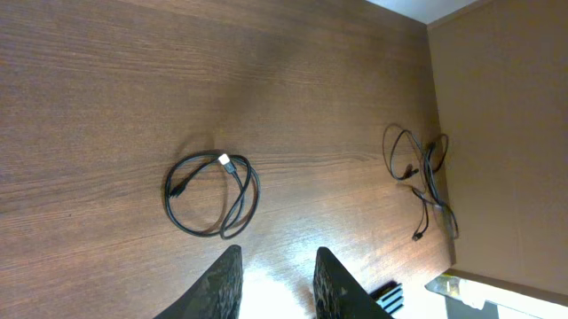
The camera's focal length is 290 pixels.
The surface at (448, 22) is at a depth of 92 cm.
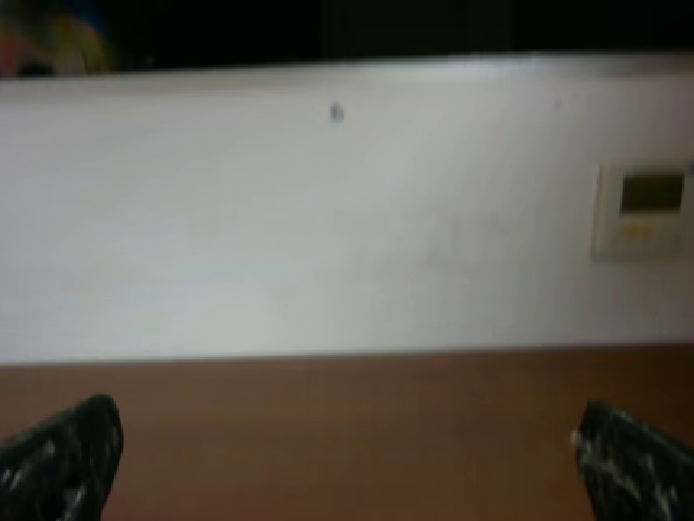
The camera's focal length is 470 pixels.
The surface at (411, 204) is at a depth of 62 cm.
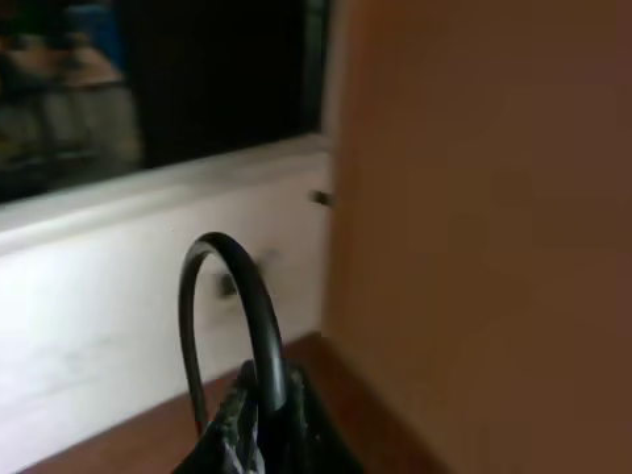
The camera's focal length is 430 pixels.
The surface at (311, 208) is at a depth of 68 cm.
